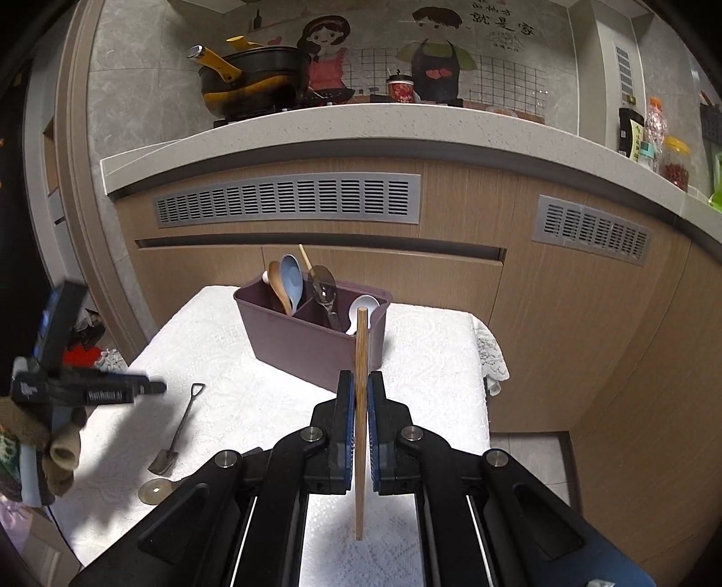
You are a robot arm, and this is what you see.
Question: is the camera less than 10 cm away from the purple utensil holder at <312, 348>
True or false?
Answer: False

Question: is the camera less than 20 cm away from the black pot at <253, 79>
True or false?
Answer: False

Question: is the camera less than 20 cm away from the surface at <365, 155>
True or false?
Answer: False

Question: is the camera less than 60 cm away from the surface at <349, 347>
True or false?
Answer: True

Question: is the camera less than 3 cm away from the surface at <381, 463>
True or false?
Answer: False

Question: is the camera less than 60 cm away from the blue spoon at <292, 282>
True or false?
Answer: True

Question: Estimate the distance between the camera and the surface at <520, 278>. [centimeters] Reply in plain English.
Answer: That's 42.1 cm.

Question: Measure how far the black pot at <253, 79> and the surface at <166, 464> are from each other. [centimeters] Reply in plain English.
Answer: The distance is about 74.4 cm.

